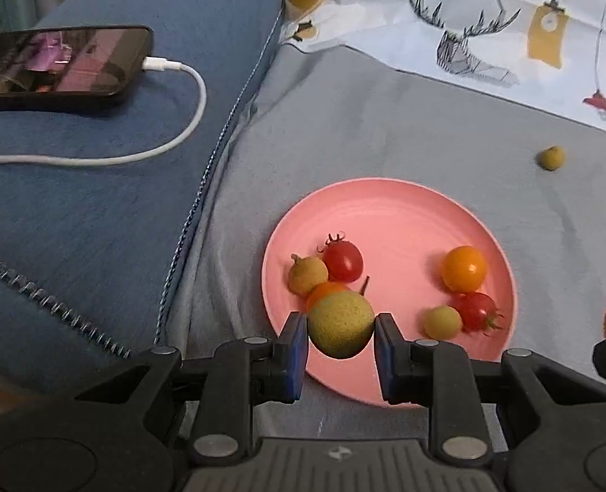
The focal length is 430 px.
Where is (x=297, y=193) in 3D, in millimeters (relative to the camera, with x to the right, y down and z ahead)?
(-5, -45, 363)

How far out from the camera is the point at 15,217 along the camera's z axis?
6.85 inches

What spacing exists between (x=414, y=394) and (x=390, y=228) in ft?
0.870

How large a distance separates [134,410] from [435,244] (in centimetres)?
31.3

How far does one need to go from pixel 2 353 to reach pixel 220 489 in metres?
0.157

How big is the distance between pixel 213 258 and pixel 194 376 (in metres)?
0.212

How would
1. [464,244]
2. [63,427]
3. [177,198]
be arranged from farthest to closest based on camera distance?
[464,244]
[177,198]
[63,427]

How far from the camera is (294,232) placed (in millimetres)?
337

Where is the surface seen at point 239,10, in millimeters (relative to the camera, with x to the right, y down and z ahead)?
(-67, -228, 367)

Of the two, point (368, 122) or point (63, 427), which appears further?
point (368, 122)

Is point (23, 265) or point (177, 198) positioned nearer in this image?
point (23, 265)

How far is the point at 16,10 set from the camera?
0.528 m

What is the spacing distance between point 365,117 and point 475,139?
0.420 feet

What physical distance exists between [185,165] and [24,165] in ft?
0.413

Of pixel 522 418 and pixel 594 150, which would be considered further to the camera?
pixel 594 150

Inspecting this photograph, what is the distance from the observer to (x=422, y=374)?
3.83 inches

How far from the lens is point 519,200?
0.394 m

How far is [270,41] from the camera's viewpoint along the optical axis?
476 mm

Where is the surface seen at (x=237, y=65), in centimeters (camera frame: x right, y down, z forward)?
(-6.6, -17.1, 37.7)

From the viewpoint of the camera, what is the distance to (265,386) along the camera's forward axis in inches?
4.01

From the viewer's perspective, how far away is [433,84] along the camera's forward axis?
1.613ft

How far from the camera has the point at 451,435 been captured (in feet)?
0.206

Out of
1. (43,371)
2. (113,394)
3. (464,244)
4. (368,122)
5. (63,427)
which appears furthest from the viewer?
(368,122)
